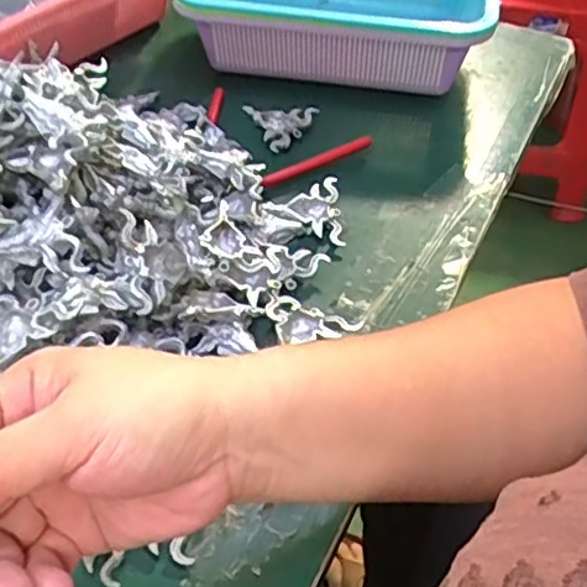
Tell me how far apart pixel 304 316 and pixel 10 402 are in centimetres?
21.7

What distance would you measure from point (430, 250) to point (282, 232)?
0.10 metres

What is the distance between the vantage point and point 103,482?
0.23m

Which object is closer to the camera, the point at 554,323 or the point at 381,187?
the point at 554,323

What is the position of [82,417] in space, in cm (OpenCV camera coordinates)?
(-6.6, 3.9, 22.9)

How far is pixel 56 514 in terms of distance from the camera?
0.26 m

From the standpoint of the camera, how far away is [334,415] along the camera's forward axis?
0.27 m

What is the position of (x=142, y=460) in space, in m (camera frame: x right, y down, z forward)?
(-0.048, 0.053, 0.232)

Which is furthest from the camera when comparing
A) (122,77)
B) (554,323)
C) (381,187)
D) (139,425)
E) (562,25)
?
(562,25)

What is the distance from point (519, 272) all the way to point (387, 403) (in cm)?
124.8

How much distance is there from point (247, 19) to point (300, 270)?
226 mm

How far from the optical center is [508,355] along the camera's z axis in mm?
301

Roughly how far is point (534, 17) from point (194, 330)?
3.378 feet

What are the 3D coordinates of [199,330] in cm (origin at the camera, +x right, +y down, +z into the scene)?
(-5.5, 2.1, 42.1)

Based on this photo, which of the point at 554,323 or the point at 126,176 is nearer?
the point at 554,323

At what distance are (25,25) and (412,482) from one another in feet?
1.53

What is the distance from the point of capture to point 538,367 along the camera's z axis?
30.1 centimetres

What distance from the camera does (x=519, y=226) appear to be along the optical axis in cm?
148.2

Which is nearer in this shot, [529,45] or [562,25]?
[529,45]

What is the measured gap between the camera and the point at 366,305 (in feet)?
1.50

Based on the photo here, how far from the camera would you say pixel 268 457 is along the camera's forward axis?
26.4cm

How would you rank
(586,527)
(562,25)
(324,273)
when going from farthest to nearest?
(562,25)
(324,273)
(586,527)

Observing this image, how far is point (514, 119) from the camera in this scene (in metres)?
0.58
